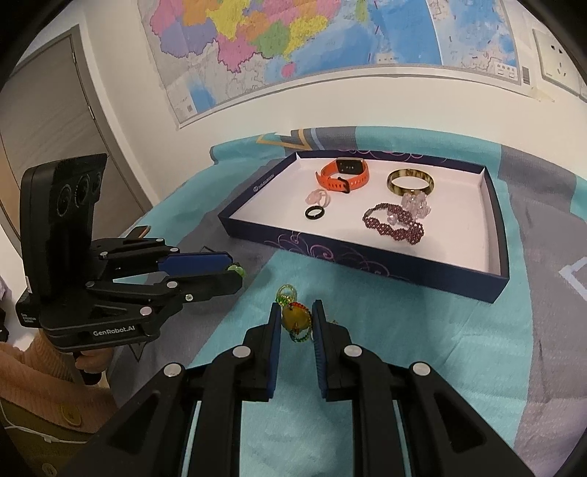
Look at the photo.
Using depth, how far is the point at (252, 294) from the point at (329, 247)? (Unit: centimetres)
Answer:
8.2 cm
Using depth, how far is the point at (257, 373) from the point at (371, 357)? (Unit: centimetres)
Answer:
4.2 cm
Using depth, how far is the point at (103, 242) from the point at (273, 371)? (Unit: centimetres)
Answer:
18.9 cm
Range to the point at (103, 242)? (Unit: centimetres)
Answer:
14.9 cm
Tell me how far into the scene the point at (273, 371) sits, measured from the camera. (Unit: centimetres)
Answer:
7.4 cm
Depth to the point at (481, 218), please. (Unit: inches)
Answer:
7.1 in
